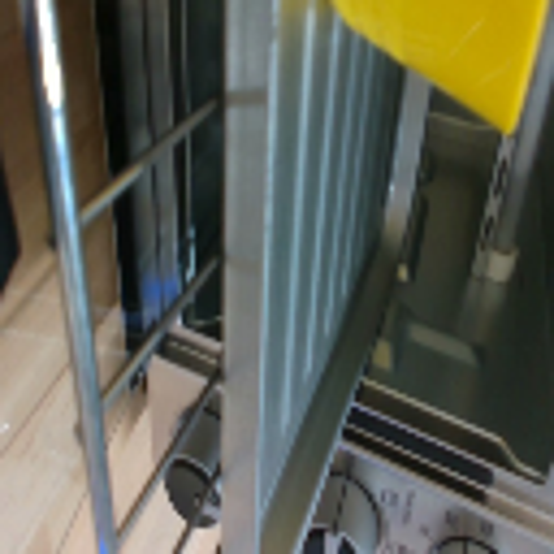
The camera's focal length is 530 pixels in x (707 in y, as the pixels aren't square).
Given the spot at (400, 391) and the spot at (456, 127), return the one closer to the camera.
the spot at (400, 391)

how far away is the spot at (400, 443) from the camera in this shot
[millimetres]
241 mm

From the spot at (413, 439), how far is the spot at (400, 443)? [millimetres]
6 mm

